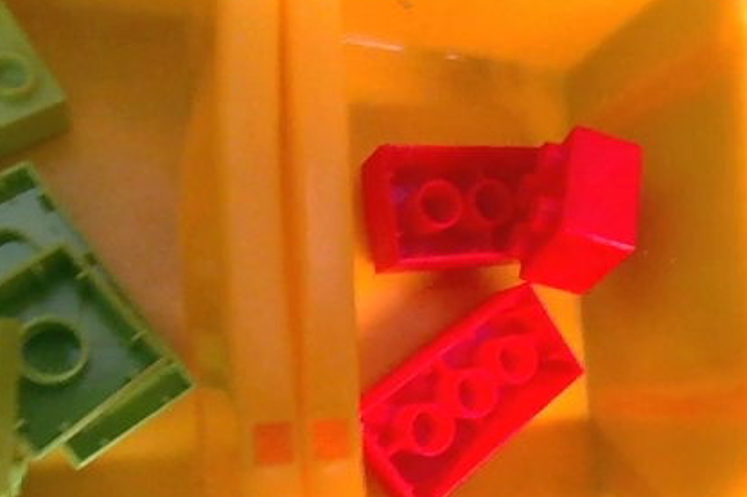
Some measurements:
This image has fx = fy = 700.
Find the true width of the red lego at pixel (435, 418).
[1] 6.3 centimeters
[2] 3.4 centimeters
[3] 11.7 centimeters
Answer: 2
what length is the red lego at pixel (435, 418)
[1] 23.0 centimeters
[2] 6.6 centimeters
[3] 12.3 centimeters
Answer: 2
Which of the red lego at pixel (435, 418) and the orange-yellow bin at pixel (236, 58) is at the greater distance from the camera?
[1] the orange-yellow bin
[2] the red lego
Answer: 2
